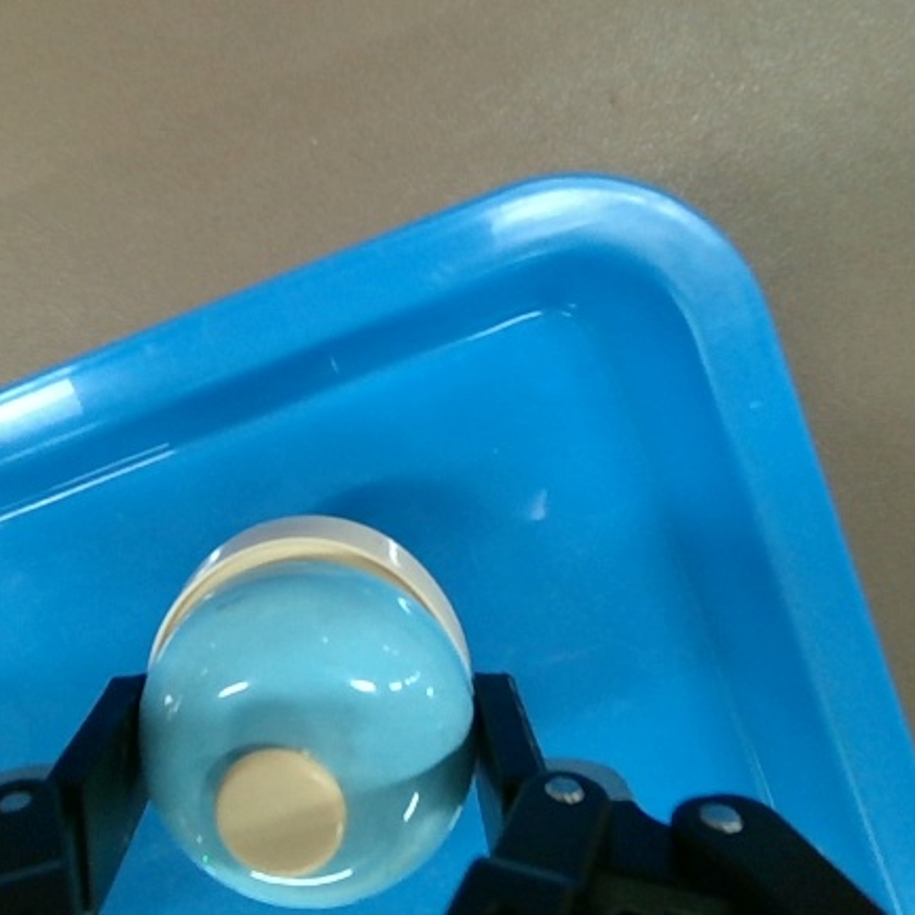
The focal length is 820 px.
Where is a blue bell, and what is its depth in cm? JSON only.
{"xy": [307, 723], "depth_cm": 12.2}
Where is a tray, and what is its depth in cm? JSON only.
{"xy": [677, 453], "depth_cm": 16.9}
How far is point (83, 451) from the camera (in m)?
0.163
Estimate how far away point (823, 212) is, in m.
0.172
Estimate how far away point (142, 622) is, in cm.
19.0
